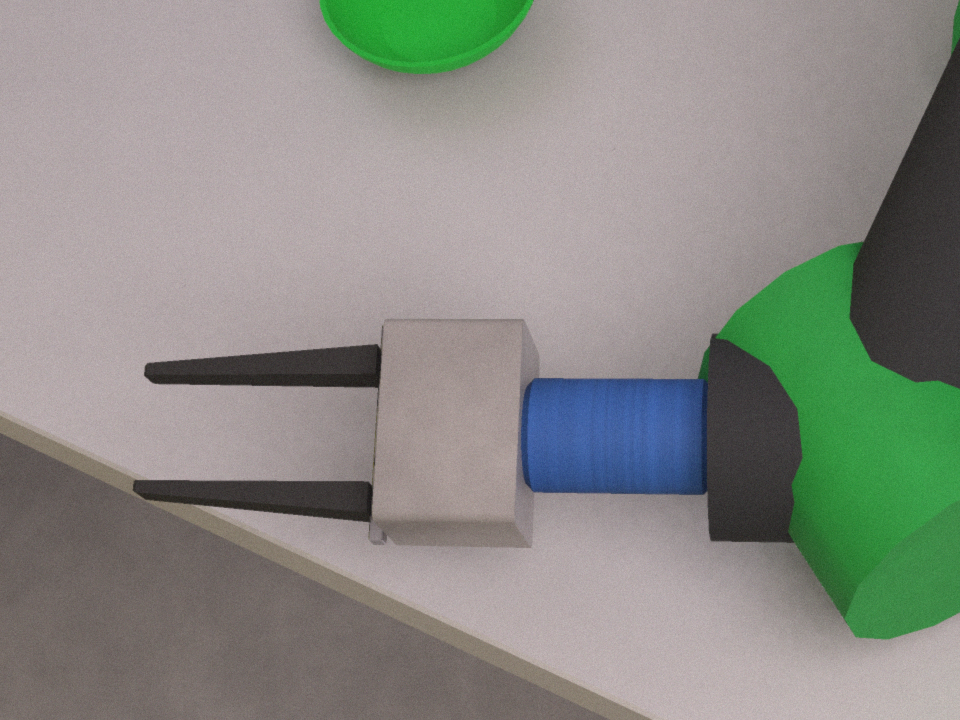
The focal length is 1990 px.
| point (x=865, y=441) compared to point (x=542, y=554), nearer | point (x=865, y=441) |
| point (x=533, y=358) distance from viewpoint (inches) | 33.0 |
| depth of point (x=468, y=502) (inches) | 31.0 |
